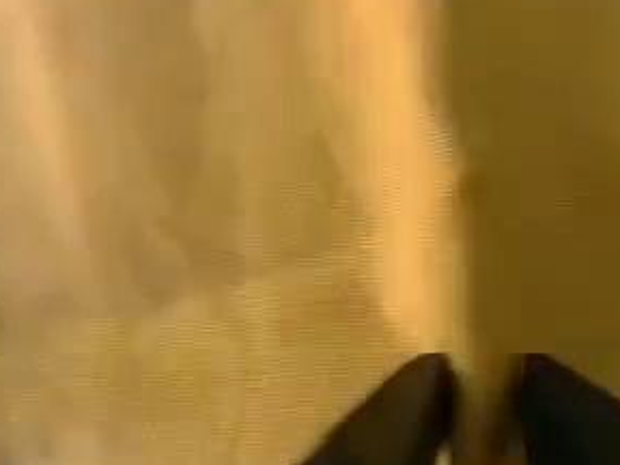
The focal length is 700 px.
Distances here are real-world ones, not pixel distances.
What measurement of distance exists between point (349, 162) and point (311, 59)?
1.9 cm

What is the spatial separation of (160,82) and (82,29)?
0.016m

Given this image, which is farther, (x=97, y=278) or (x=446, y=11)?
(x=97, y=278)

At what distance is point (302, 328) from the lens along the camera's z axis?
0.123 metres

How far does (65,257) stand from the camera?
0.442 ft

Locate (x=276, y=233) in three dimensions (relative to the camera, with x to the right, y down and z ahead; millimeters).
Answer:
(-5, 0, 125)

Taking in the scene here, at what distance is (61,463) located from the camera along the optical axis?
0.136 m

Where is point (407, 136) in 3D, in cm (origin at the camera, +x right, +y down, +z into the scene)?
(1.7, -1.6, 11.6)

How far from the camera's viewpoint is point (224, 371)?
0.417ft

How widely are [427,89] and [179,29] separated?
0.045 m

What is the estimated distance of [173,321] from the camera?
13.1cm

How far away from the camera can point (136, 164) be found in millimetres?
130

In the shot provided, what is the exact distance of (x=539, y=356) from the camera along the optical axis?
10.0 cm

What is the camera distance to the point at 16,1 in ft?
0.437

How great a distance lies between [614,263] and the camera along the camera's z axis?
109 mm

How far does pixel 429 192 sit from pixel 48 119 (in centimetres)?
6.9

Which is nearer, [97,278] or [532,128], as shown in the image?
[532,128]

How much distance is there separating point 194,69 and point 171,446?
0.220 ft

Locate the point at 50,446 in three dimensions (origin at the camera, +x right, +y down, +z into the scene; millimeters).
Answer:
(-47, 40, 137)

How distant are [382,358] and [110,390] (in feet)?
0.167
